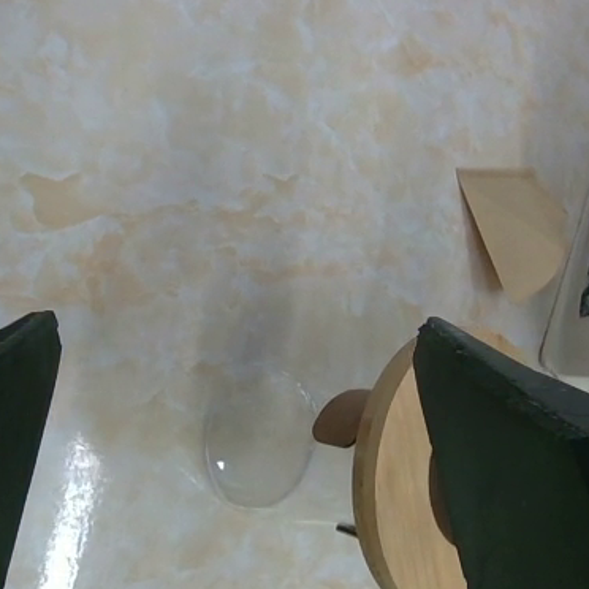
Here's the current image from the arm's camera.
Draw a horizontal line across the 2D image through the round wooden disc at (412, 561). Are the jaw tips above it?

yes

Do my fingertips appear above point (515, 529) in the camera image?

yes

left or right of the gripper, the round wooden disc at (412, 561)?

right

